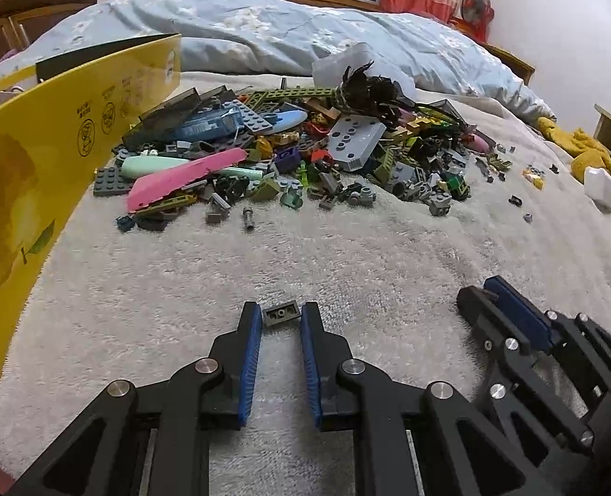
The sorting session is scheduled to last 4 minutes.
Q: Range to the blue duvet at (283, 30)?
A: Relative to the camera, the blue duvet at (283, 30) sits at a depth of 50.4 cm.
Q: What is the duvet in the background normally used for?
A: It is normally used to keep a person warm while sleeping in bed.
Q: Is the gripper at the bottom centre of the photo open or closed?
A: It is partly open, with its two fingers separated on either side of a small piece.
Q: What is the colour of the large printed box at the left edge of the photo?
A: Mainly yellow
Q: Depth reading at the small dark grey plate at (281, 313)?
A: Along the camera's viewing axis, the small dark grey plate at (281, 313) is 11.9 cm out.
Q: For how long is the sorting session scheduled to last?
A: 4 minutes
